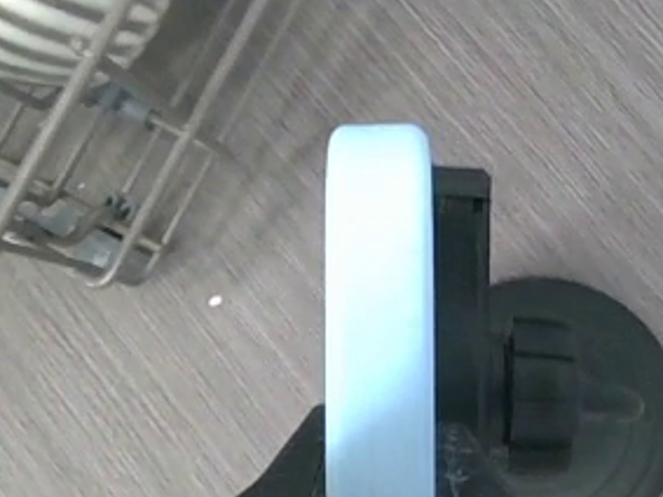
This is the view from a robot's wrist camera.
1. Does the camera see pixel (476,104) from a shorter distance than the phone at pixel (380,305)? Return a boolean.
False
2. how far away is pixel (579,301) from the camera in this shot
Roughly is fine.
I'd say 0.36 m.
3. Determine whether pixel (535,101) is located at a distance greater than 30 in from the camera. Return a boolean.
False
